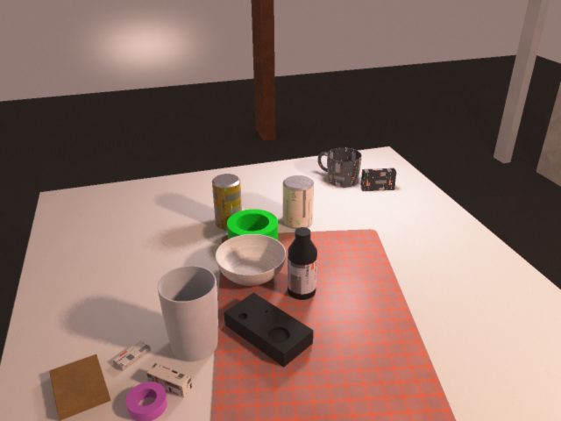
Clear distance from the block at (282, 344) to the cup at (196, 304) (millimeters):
25
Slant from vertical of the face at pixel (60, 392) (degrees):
90
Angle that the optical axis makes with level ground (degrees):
31
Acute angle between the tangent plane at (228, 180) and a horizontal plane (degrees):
1
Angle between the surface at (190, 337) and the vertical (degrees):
4
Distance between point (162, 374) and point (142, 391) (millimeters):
39
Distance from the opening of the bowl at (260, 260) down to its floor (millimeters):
52
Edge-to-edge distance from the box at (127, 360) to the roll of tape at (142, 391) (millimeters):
59
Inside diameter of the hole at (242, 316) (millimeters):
17
